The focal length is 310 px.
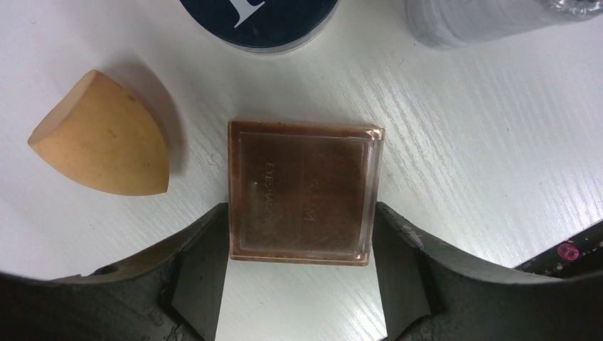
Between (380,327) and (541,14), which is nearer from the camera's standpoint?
(541,14)

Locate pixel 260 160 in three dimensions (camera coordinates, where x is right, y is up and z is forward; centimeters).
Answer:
(-2.0, 0.5, 13.4)

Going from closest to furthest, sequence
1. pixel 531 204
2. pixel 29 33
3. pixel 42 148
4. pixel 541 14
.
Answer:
pixel 541 14 < pixel 42 148 < pixel 29 33 < pixel 531 204

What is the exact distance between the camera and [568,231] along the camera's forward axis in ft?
0.518

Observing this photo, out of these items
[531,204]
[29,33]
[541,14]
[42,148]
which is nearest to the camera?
[541,14]

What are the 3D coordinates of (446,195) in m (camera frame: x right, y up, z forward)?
(0.069, -0.012, 0.151)

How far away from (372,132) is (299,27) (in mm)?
53

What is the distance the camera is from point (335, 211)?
14.0 cm

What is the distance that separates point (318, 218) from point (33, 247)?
0.482ft

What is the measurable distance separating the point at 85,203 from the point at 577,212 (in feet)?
0.810

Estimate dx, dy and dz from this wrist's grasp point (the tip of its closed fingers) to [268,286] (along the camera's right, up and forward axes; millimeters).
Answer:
(-18, -43, 15)

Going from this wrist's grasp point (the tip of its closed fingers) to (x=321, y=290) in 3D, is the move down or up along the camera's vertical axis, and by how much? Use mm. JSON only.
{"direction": "down", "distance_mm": 46}

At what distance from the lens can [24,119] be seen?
0.139m

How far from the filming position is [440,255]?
8.4 cm

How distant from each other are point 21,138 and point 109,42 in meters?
0.063

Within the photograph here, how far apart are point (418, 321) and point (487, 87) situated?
10.8 cm

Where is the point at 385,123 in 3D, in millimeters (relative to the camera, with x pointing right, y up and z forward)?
(37, 22, 142)

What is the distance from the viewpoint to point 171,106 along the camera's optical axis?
138mm

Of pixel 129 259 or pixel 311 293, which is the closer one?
pixel 129 259

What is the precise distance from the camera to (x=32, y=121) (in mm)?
139

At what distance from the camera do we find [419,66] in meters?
0.135

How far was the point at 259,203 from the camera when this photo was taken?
0.139m

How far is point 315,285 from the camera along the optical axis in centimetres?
16.4

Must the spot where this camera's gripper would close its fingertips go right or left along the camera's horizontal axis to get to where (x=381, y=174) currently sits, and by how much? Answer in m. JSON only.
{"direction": "right", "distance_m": 0.038}

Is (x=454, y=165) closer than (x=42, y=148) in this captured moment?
No

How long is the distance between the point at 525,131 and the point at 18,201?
0.247m

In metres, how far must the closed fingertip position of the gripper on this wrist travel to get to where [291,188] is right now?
0.017
